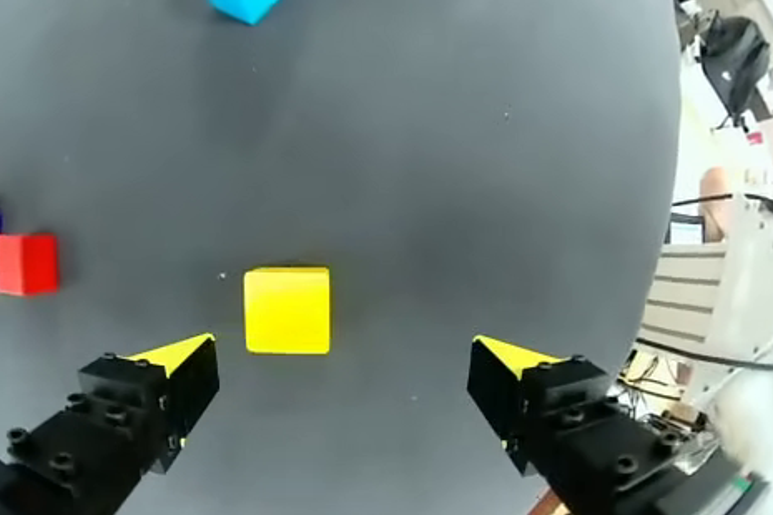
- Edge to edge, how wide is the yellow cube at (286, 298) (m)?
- 0.030m
